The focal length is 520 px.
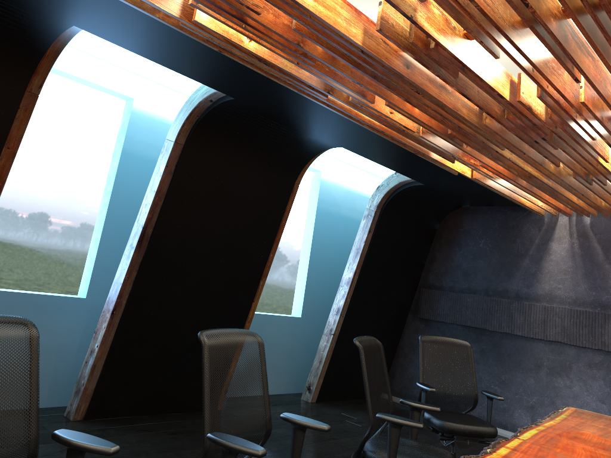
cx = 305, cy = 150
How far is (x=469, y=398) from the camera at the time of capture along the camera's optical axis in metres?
4.96

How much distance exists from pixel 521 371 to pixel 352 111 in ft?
16.0

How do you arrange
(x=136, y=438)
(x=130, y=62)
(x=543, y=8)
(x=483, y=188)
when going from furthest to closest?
(x=483, y=188) → (x=130, y=62) → (x=136, y=438) → (x=543, y=8)

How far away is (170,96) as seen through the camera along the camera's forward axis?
250 inches

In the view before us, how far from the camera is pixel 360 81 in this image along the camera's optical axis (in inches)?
142

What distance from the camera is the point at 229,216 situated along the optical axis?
5.56 metres

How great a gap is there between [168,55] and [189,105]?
1083mm

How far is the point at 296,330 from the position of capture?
7639 millimetres

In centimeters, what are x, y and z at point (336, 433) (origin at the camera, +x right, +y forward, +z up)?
(35, 577, -312)

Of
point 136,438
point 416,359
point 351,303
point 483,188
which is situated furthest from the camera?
point 416,359

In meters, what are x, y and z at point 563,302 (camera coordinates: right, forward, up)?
(3.37, 6.84, -1.99)

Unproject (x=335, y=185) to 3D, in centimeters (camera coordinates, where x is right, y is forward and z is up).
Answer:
(48, 849, -56)

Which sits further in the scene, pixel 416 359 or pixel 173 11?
pixel 416 359

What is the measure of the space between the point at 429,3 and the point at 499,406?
20.5 ft

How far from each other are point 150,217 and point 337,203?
4.06 metres

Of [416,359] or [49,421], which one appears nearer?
[49,421]

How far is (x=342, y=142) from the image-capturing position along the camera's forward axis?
219 inches

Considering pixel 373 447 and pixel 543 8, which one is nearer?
pixel 543 8

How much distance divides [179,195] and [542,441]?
355 cm

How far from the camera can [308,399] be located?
23.4 feet

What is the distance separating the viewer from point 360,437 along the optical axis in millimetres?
5753

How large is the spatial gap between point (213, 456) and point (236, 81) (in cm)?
269

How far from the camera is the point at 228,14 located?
9.74ft
